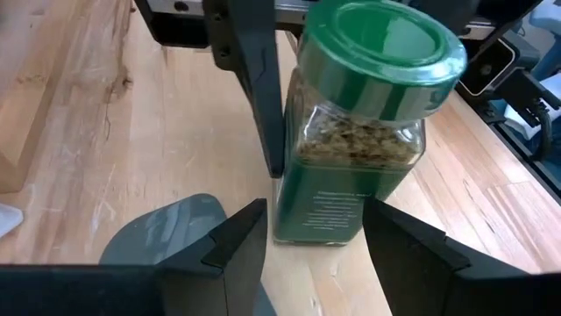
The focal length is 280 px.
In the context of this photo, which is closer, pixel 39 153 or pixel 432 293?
pixel 432 293

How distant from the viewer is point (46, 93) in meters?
0.175

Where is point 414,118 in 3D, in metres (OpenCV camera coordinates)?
(0.035, -0.012, 0.076)

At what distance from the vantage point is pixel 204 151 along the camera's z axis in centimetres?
16.9

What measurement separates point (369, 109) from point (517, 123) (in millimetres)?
222

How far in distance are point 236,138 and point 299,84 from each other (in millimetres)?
94

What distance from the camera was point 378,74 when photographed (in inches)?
2.63

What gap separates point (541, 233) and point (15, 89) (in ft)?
1.103

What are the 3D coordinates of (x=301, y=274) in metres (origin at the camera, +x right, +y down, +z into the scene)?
(0.009, 0.054, 0.135)

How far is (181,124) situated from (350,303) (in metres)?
0.139

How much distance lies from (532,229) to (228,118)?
205 millimetres

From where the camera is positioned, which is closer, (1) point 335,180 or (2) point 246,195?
(1) point 335,180

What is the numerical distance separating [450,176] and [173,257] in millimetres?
188

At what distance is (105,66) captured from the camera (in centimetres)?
20.0

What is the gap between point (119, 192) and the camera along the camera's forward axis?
144 millimetres

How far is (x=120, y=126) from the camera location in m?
0.169

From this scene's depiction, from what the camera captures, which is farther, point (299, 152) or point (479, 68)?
point (479, 68)

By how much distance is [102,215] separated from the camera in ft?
0.444

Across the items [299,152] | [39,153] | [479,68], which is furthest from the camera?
[479,68]

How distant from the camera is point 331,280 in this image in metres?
0.136

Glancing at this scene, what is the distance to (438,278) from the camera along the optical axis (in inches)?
2.28

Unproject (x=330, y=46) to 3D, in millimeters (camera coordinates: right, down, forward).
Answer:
(12, -29, 71)

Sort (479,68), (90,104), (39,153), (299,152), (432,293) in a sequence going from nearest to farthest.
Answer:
1. (432,293)
2. (299,152)
3. (39,153)
4. (90,104)
5. (479,68)
